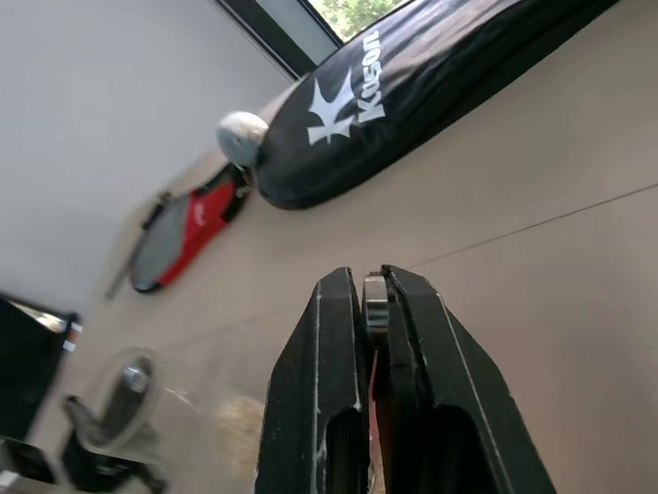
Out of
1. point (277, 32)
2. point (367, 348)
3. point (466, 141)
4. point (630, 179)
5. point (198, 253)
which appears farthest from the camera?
point (277, 32)

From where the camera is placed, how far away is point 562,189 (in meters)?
0.22

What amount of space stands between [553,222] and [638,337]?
7.0cm

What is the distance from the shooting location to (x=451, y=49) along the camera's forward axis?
27.2 centimetres

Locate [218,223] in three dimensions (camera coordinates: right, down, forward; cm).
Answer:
(-13.2, -2.8, 50.4)

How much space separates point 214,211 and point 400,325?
1.546 ft

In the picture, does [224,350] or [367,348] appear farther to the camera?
[224,350]

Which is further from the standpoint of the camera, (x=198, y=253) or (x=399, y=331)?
(x=198, y=253)

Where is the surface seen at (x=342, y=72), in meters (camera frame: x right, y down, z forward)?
(0.017, -0.164, 0.384)

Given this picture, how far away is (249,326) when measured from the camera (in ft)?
1.18

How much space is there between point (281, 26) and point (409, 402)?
1079 millimetres

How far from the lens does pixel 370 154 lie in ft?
1.07

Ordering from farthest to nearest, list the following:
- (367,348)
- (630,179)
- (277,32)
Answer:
1. (277,32)
2. (630,179)
3. (367,348)

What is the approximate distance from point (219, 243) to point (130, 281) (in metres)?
0.25

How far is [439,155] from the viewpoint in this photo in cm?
29.5

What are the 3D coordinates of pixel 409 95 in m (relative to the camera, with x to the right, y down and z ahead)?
(0.061, -0.109, 0.294)

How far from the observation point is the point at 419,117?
30.0cm

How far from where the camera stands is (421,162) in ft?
1.00

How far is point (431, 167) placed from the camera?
11.65 inches

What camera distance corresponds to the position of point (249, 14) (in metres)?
0.90

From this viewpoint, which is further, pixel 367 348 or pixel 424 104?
pixel 424 104

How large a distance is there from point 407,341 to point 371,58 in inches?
13.19

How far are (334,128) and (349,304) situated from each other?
293mm
